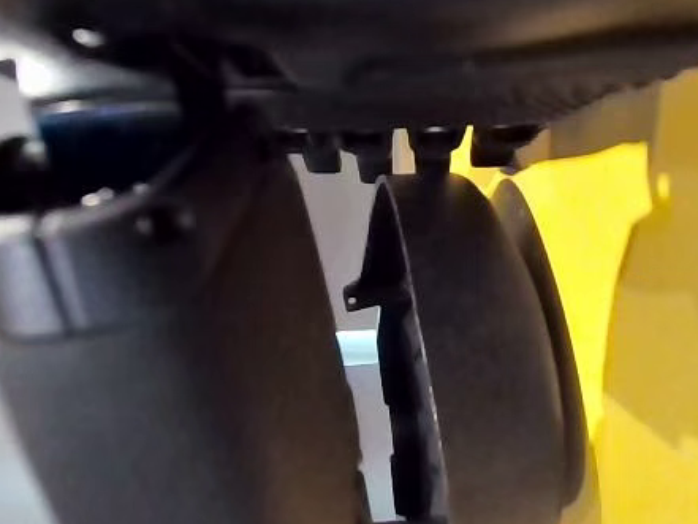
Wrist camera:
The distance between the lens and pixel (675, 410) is 10 cm.
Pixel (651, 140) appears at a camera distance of 11 cm.
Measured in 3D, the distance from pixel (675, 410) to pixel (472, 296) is 5 cm.
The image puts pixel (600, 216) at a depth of 12 cm.
